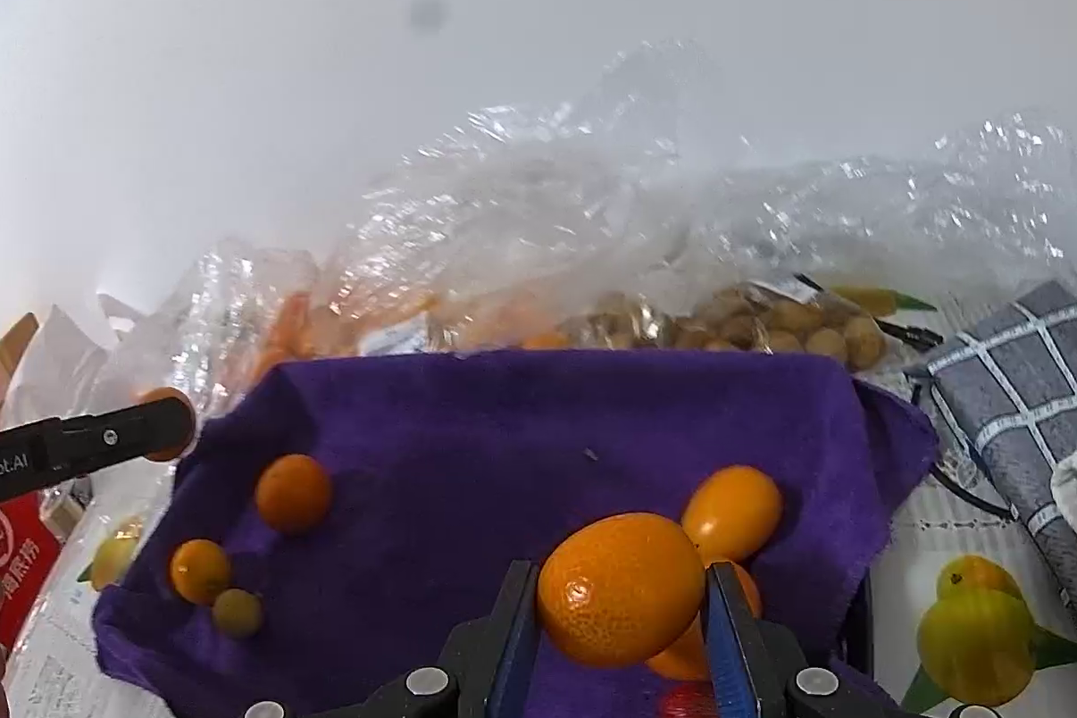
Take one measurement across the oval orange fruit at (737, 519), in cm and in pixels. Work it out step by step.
True size ~ 3.2 cm
Endpoints: (701, 484), (764, 546)
Size in pixels = sqrt((764 - 701)**2 + (546 - 484)**2) = 88 px
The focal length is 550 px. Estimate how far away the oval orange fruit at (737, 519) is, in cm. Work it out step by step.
Distance = focal length * true size / size in pixels = 550 * 3.2 / 88 = 20.0 cm
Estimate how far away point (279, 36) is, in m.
0.261
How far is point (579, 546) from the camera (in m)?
0.112
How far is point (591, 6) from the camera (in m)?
0.249
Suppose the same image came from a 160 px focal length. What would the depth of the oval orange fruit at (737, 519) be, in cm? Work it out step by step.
Distance = focal length * true size / size in pixels = 160 * 3.2 / 88 = 5.8 cm
